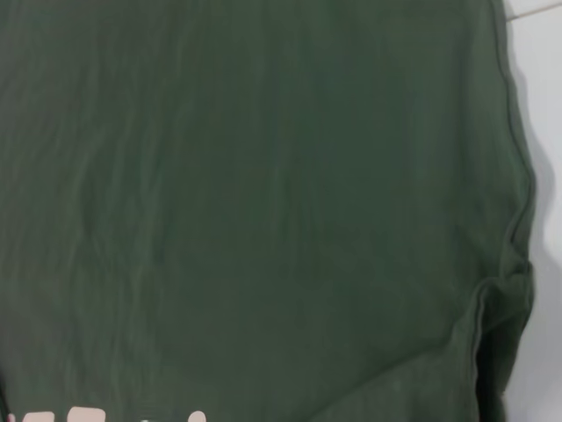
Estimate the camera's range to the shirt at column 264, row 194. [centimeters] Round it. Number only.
32

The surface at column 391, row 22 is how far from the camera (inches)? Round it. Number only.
13

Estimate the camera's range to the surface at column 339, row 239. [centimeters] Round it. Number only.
29

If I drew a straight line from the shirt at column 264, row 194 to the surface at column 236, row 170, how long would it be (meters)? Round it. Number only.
0.03

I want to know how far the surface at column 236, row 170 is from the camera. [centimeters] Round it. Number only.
34

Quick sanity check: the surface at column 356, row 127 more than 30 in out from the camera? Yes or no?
no

